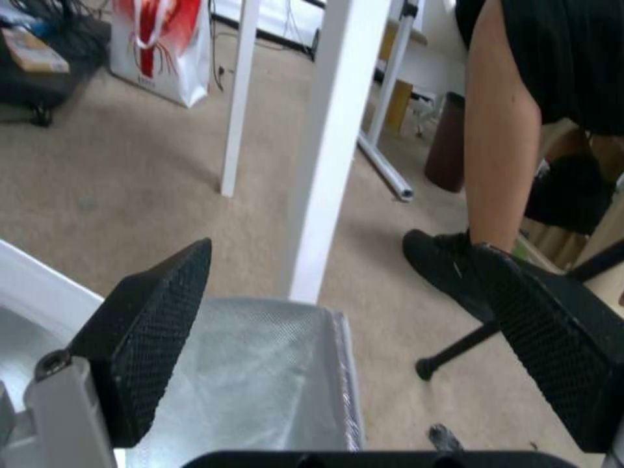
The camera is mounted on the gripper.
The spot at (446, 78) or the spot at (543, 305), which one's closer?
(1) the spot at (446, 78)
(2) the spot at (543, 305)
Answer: 2
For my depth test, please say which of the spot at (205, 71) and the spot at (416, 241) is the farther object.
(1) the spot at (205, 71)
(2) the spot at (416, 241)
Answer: 1
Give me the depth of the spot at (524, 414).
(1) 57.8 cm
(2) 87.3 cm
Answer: 1
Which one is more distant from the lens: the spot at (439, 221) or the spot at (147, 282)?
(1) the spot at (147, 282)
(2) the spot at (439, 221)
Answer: 2
